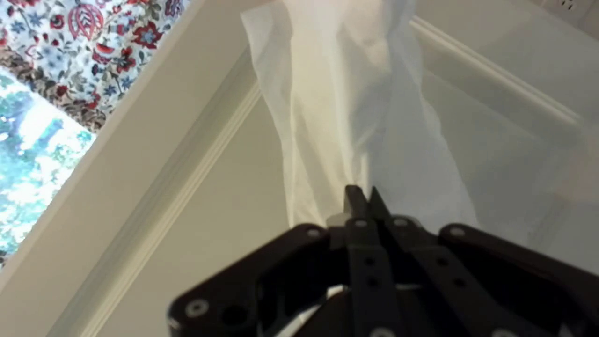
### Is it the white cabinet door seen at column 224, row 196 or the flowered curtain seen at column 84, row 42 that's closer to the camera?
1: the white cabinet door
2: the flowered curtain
1

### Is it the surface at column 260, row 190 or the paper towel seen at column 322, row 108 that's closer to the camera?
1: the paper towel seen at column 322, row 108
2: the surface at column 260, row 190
1

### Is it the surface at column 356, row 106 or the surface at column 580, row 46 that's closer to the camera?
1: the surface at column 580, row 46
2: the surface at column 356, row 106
2

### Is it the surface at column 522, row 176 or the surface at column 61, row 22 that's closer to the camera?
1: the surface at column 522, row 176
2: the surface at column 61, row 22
1

